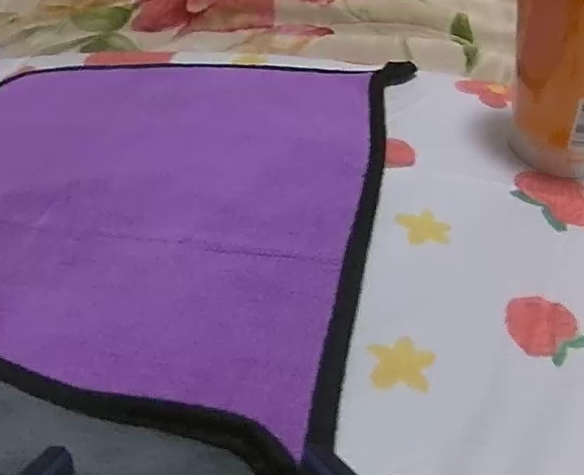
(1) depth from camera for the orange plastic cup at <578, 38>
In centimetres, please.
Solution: around 24.9 centimetres
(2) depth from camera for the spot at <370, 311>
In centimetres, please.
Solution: around 22.0 centimetres
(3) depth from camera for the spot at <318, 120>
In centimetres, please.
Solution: around 33.1 centimetres
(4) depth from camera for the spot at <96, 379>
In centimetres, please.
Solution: around 18.9 centimetres
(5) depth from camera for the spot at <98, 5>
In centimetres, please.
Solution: around 65.2 centimetres
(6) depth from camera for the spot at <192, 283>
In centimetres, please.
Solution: around 22.8 centimetres
